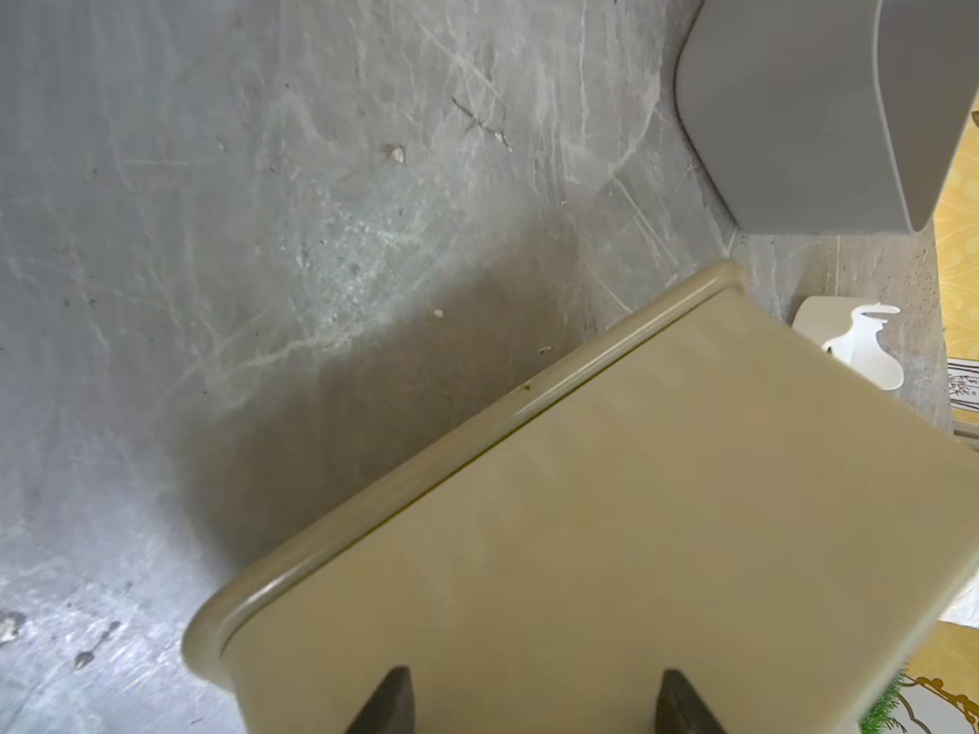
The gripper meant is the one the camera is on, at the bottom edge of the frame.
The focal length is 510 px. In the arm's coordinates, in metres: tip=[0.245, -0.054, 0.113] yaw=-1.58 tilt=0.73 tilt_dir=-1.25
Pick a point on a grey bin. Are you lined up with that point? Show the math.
Grey bin: pixel (833, 61)
Where the gripper would land if lowered vertically: (323, 505)
Gap right in the picture ≈ 0.170 m
Gap up in the picture ≈ 0.141 m
Picture right, in the arm's axes = (cos(yaw), sin(yaw)) = (cos(-1.58), sin(-1.58)) = (-0.009, -1.000)
Picture up, in the arm's axes = (-sin(yaw), cos(yaw)) = (1.000, -0.009)
Move = gap right × picture right + gap up × picture up = 0.170 × (-0.009, -1.000) + 0.141 × (1.000, -0.009) = (0.139, -0.171) m
Target = tip + move = (0.245, -0.054) + (0.139, -0.171) = (0.384, -0.225) m
Length of the move = √(0.139² + (-0.171)²) = 0.220 m
Lined up (within 0.02 m)? 0.220 ≥ 0.02, so no
